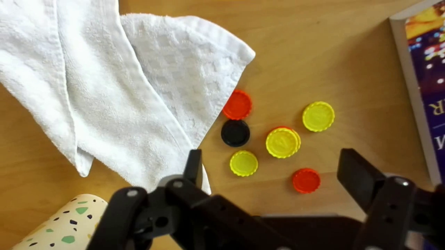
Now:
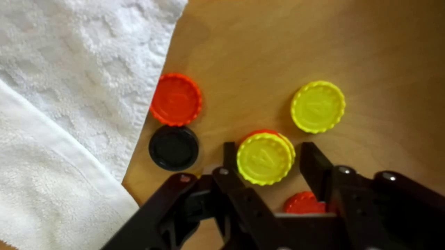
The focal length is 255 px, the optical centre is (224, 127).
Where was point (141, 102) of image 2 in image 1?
[219, 104]
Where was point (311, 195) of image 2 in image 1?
[310, 170]
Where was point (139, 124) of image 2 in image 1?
[215, 116]
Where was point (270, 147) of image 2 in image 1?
[286, 136]
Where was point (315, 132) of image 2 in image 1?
[315, 131]
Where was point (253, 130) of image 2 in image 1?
[278, 125]
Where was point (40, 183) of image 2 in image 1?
[153, 145]
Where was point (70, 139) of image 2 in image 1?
[175, 121]
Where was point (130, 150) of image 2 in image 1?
[205, 131]
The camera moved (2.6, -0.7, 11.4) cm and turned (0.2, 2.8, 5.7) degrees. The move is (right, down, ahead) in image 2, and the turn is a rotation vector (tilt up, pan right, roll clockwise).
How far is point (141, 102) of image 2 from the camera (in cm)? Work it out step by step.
Same point in image 1: (219, 104)
Lens distortion: small
Without the rotation = (219, 104) rotated by (-0.2, -2.8, -5.7) degrees = (204, 106)
Parallax in x = 204 - 141 = 63 px
Pixels from centre = 204 - 224 = -20 px
Depth = (focal length * move right - pixels from centre * move ahead) / parallax = (255 * 2.6 - (-20) * 11.4) / 63 = (663 - (-228)) / 63 = 891 / 63 = 14.1 cm
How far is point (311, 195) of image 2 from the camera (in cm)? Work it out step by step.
Same point in image 1: (310, 170)
Lens distortion: small
Without the rotation = (310, 170) rotated by (-0.2, -2.8, -5.7) degrees = (300, 162)
Parallax in y = 162 - 195 = -33 px
Pixels from centre = 162 - 127 = 35 px
Depth = (focal length * move down - pixels from centre * move ahead) / parallax = (255 * (-0.7) - 35 * 11.4) / (-33) = (-178.5 - 399) / (-33) = -577.5 / (-33) = 17.5 cm
